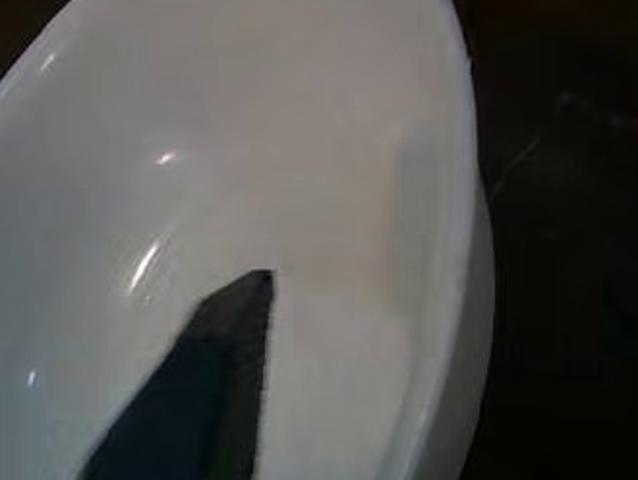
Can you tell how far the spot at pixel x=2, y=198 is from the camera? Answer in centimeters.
18.3 centimeters
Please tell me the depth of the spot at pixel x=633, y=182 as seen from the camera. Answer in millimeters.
125 millimeters
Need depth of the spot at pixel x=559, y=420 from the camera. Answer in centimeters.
11.5 centimeters
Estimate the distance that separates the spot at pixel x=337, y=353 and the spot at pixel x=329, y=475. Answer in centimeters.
2.3 centimeters
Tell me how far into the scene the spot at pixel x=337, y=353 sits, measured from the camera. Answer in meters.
0.138 meters
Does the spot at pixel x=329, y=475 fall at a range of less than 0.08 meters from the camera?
no
